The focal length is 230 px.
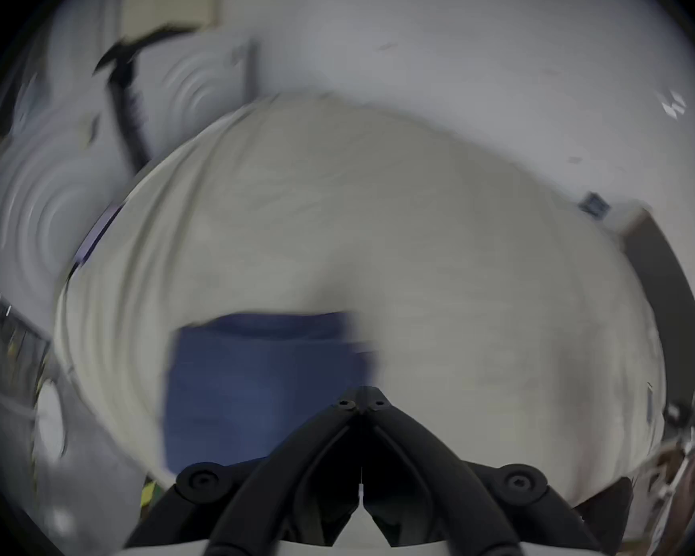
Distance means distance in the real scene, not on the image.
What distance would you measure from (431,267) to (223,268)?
0.40 m

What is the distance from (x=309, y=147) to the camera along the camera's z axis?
0.67m

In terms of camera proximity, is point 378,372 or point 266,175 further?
point 266,175

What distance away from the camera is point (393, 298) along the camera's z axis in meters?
0.35

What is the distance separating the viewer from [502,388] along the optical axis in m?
0.23

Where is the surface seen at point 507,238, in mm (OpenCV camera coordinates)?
(402, -106, 477)

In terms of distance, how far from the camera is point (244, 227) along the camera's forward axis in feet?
1.61

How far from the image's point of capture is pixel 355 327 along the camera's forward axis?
1.031 feet

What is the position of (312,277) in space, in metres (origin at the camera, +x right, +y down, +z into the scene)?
(-0.060, -0.002, 0.384)

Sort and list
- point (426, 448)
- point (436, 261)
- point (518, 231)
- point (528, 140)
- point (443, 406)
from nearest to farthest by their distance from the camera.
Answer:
point (426, 448) → point (443, 406) → point (436, 261) → point (518, 231) → point (528, 140)

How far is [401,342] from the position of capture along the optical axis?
29.4 centimetres

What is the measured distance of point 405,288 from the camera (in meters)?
0.36

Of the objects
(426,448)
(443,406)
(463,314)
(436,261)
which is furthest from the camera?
(436,261)

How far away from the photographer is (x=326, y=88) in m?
0.77

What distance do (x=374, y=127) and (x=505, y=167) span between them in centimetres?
57.3

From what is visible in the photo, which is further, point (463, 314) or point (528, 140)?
point (528, 140)

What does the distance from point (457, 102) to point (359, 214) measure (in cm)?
71.4

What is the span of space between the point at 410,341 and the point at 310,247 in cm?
25.8

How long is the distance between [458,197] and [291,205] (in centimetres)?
45.4

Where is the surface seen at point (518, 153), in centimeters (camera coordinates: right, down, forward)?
(74.4, -56.8, 71.8)

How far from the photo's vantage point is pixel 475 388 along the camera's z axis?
241 millimetres

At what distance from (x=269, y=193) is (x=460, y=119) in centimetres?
80.8
